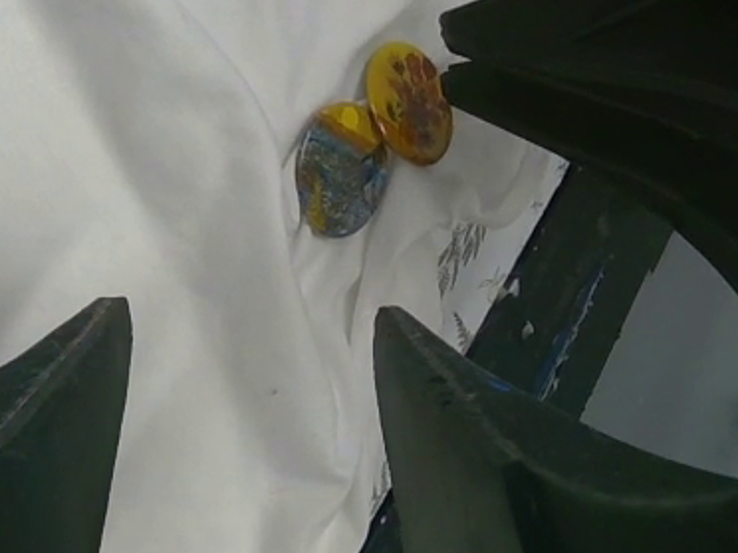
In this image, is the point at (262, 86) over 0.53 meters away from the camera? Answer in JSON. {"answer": false}
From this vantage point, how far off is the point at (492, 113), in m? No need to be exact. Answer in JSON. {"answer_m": 0.25}
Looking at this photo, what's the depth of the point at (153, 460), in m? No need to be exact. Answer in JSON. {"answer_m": 0.22}
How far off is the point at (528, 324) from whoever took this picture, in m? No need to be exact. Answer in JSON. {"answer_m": 0.39}
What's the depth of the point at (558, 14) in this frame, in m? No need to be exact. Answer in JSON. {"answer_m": 0.22}
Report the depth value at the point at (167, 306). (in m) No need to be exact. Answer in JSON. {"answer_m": 0.21}
